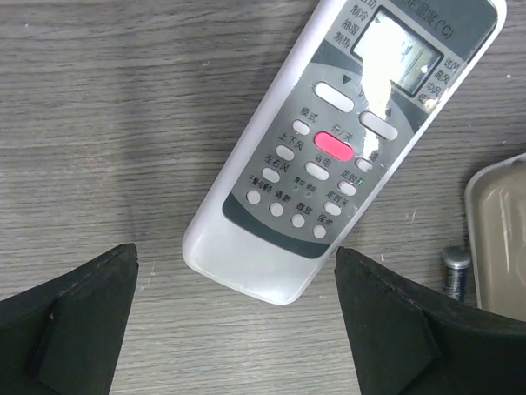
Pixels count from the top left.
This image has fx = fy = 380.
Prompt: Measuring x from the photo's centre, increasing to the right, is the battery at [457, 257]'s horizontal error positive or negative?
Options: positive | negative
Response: positive

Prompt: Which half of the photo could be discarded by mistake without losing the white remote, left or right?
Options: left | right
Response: left

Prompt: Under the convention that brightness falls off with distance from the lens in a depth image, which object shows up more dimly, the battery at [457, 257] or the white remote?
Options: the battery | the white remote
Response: the battery

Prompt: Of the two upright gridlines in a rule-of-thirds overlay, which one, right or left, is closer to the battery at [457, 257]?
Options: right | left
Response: right

